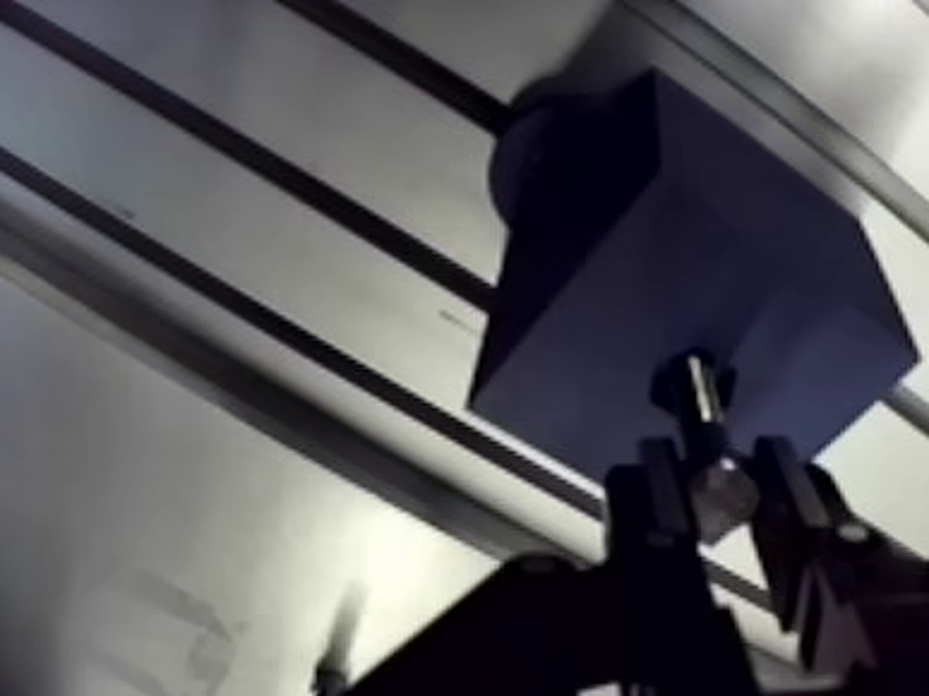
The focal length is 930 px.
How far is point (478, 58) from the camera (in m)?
0.231
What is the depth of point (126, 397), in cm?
29.4
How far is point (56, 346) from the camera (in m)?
0.284
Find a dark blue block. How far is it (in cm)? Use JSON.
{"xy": [682, 250], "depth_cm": 18.2}
